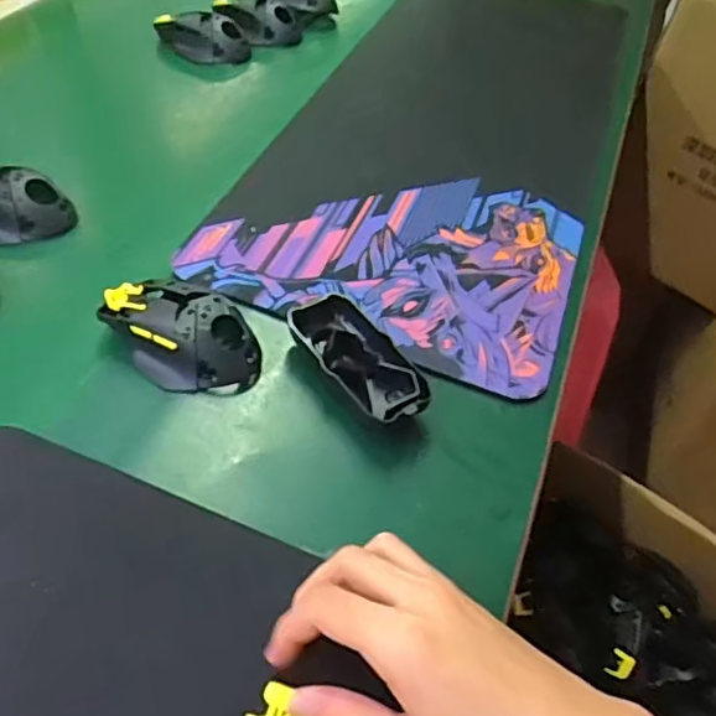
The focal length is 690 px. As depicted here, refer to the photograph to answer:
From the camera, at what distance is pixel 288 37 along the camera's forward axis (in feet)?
2.722

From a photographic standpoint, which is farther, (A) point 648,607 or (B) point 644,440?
(B) point 644,440

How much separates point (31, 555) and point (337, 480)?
0.185 meters

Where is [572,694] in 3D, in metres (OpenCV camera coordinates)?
(0.093, 0.145, 0.300)

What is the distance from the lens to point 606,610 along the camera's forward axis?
2.698 feet

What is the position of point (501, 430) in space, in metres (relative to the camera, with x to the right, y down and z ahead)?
(0.098, 0.049, 0.473)

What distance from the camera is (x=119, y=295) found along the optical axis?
0.470 meters

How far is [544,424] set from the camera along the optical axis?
0.486m

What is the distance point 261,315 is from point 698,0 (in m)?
1.033

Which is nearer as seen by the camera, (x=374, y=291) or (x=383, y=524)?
(x=383, y=524)

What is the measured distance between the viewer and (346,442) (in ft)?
1.505

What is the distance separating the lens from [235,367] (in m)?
0.464

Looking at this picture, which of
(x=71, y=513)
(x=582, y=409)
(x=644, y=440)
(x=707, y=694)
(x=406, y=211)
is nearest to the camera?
(x=71, y=513)

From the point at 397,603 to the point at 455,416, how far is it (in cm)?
18.1

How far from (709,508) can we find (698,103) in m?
0.798

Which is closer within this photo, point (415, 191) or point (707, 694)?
point (415, 191)

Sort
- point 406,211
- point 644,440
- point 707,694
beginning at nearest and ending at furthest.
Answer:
point 406,211
point 707,694
point 644,440

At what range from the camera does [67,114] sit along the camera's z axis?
0.800 m

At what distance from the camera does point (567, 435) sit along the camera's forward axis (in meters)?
1.135

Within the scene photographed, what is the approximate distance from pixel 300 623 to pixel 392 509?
125 mm

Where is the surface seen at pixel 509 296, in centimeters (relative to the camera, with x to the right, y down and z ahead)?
(12.2, -4.9, 55.7)

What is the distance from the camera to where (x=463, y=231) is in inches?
23.85

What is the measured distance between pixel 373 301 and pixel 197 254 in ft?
0.469
